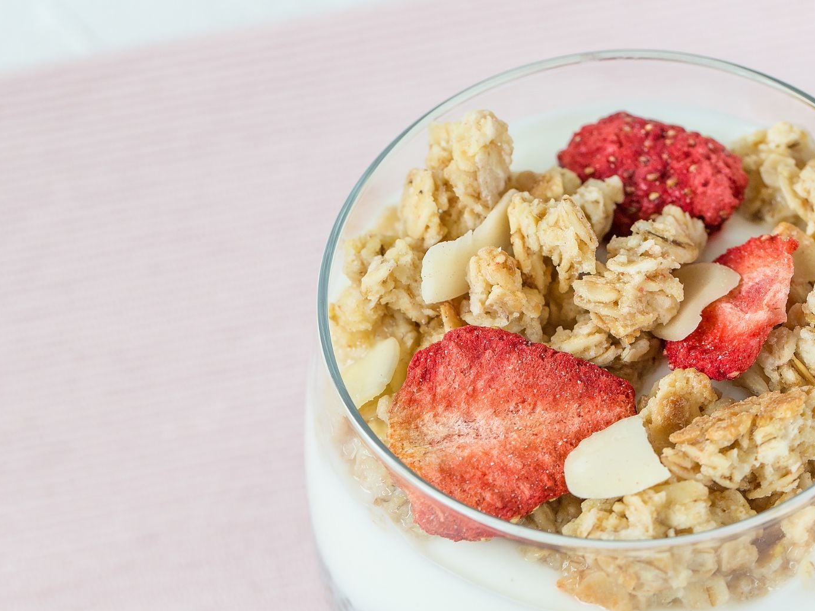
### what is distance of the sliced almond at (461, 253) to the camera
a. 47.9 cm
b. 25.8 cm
b.

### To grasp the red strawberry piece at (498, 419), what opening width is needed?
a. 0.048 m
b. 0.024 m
b.

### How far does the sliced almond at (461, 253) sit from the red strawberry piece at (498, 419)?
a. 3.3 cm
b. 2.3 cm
b.

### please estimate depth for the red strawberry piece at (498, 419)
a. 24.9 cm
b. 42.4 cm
a.

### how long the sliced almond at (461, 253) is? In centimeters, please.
1.7 cm.

